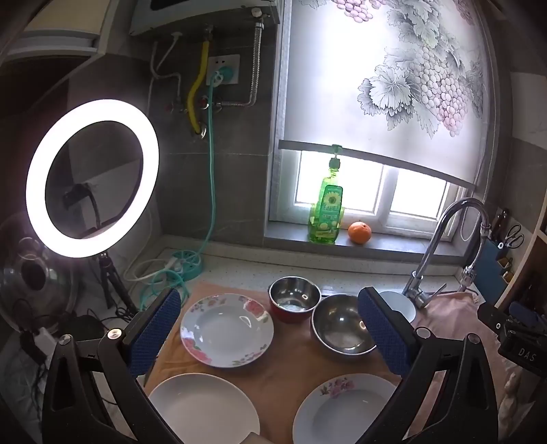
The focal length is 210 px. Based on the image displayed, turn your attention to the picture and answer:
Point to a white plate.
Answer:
[203,407]

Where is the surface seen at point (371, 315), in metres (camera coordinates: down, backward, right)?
(0.044, -0.089, 0.051)

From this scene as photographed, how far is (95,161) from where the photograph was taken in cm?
32.6

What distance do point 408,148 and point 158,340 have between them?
704mm

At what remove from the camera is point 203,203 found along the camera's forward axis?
1.976ft

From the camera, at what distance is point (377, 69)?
1.360 ft

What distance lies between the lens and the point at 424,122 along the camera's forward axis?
45.7cm

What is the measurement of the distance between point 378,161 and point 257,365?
60.5cm

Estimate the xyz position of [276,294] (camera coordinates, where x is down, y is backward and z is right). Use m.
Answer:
(0.150, -0.450, 0.016)

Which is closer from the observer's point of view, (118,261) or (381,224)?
(118,261)

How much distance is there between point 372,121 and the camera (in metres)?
0.492

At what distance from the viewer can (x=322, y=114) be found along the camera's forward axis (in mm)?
507

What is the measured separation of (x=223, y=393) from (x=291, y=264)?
44.1 cm

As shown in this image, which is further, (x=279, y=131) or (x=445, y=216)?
(x=279, y=131)

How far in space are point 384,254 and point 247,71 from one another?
664 mm

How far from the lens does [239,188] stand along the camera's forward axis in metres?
0.568

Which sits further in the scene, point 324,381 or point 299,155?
point 299,155

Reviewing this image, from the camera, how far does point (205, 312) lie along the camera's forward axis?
0.402m
